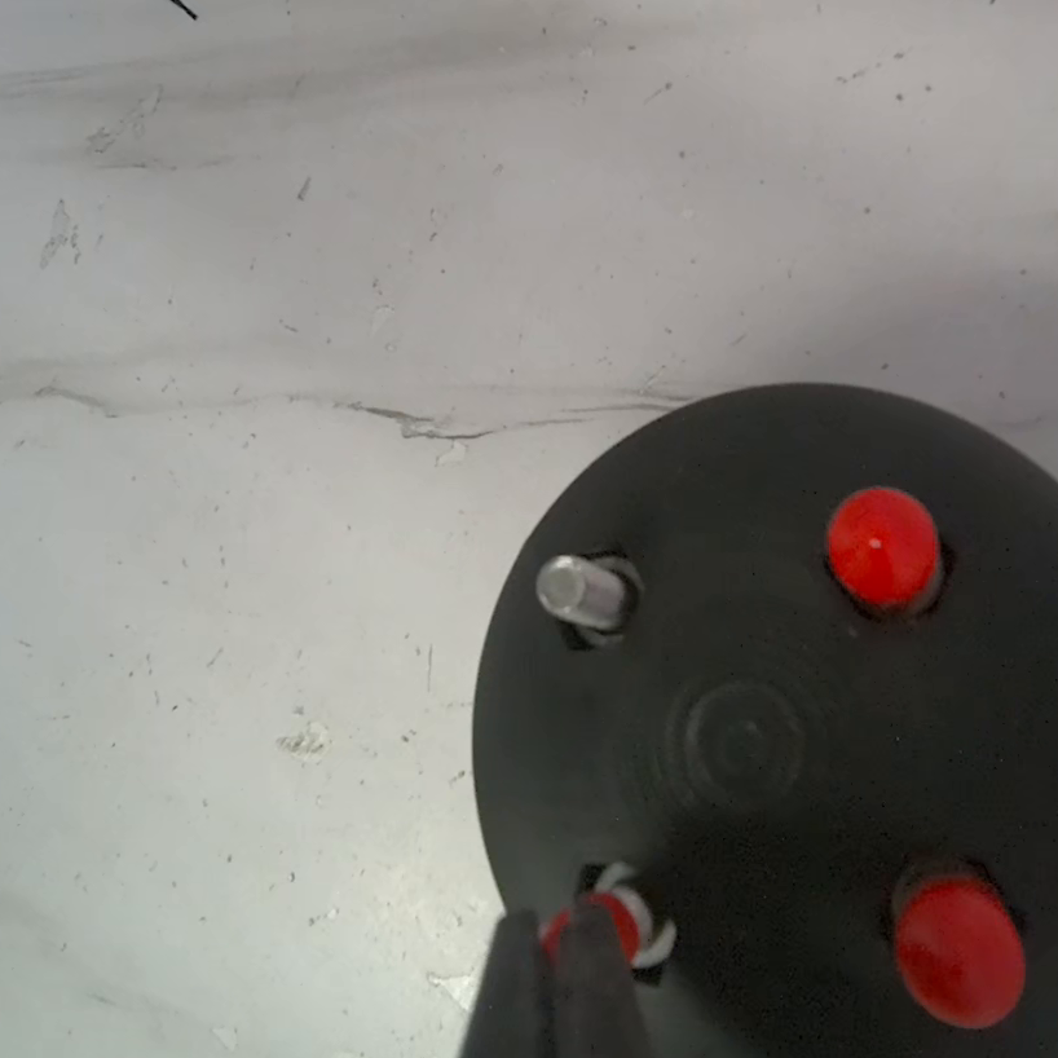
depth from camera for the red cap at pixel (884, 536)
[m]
About 0.098 meters.

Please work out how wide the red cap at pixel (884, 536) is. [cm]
It's about 1.2 centimeters across.

